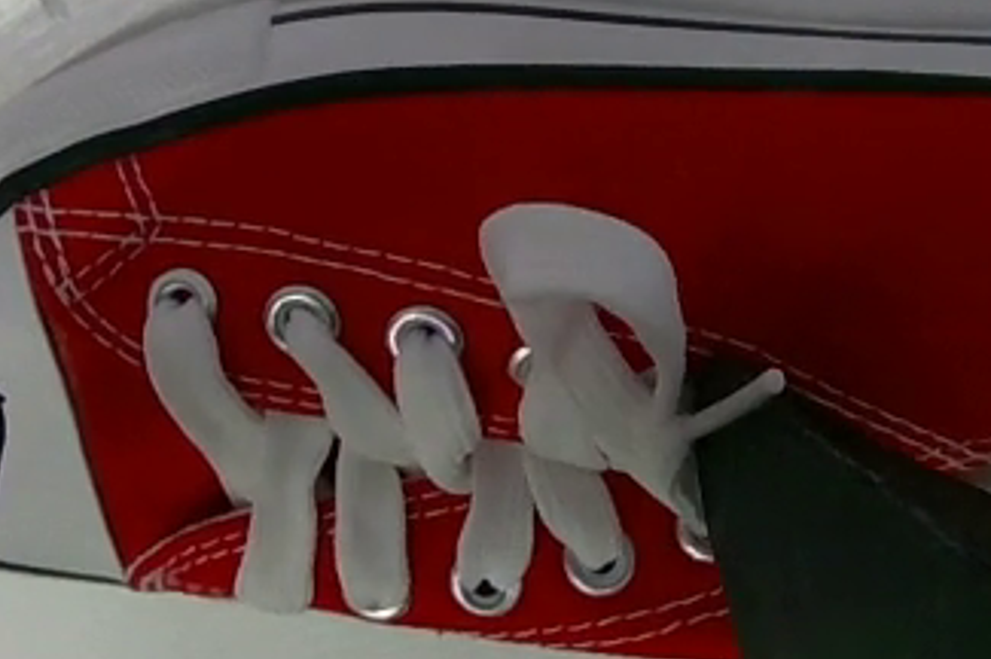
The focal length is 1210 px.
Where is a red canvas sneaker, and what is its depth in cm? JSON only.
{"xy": [339, 294], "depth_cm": 14.8}
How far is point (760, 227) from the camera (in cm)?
14.0
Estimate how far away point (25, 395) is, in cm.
16.7
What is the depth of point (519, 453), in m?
0.15
